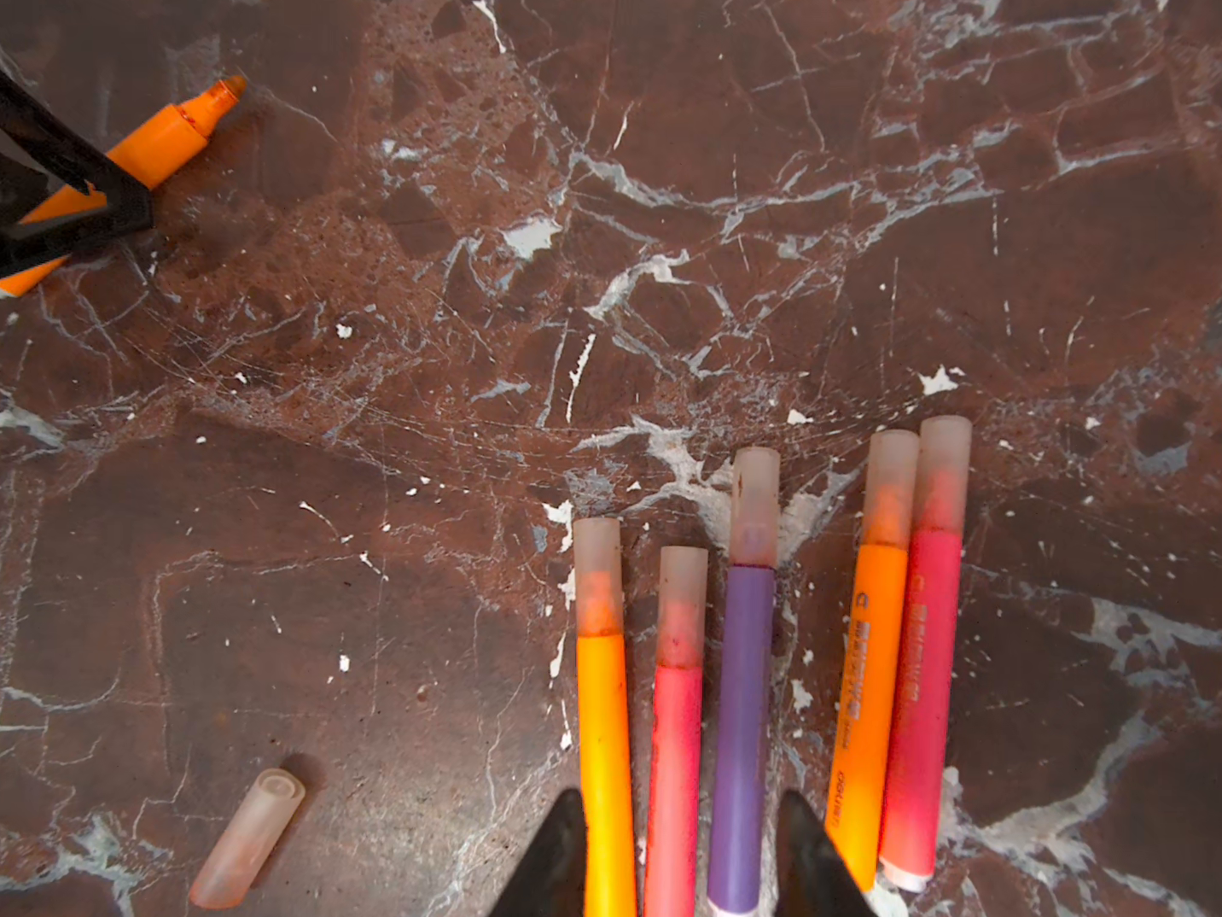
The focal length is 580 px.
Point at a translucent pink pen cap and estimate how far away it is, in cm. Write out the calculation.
Position in the image: (946, 434)
Edges: (938, 531), (947, 416)
Apparent span = √((947 − 938)² + (531 − 416)²) = 115 px
Actual span ≈ 3.5 cm
Depth = focal length × actual span / apparent span = 580 × 3.5 / 115 = 17.7 cm
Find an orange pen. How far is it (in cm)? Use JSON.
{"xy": [173, 135], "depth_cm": 22.4}
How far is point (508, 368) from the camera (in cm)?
21.2
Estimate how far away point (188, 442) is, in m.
0.22
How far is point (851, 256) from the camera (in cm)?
21.0
